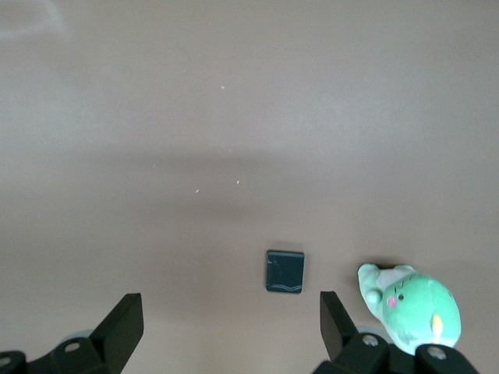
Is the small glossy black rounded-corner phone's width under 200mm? yes
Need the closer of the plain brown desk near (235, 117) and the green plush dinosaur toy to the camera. green plush dinosaur toy
